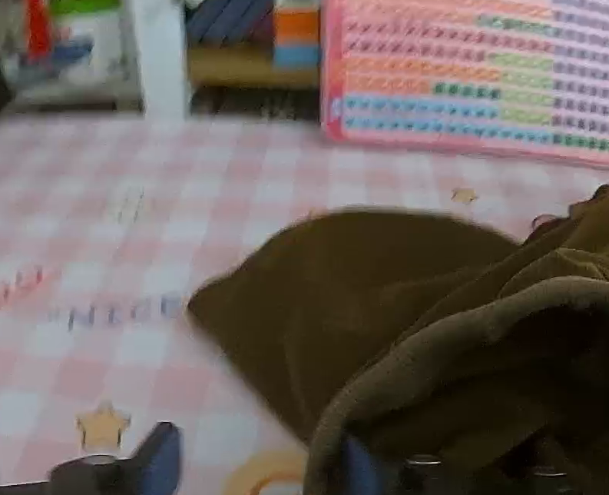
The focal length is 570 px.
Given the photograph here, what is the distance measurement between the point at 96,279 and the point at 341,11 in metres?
0.288

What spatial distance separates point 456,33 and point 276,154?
7.22 inches

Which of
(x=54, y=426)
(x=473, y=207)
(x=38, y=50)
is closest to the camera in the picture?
(x=54, y=426)

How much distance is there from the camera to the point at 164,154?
453 millimetres

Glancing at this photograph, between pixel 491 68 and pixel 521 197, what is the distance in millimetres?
118

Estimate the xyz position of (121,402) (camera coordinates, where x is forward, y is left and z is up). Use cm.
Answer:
(25.4, 8.6, -7.2)

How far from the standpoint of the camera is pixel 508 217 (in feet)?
1.296

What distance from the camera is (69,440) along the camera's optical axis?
233 mm

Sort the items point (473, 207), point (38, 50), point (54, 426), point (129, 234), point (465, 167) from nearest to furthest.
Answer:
point (54, 426)
point (129, 234)
point (473, 207)
point (465, 167)
point (38, 50)

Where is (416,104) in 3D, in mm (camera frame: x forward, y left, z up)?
(459, -93, 118)

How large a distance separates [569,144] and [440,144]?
121 mm

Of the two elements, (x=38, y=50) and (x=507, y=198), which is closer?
(x=507, y=198)

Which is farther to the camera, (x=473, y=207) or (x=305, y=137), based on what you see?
(x=305, y=137)

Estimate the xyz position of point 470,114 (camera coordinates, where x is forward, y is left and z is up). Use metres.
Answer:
(0.460, -0.139, 0.112)

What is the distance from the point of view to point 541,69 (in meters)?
0.453

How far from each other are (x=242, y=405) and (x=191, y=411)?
2.4 centimetres

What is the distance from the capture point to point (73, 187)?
16.21 inches

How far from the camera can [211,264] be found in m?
0.339

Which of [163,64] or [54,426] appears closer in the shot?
[54,426]

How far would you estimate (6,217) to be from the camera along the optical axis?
37.9 centimetres

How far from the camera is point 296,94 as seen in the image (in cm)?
56.4

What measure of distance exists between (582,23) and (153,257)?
16.24 inches

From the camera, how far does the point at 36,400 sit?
25.0 cm
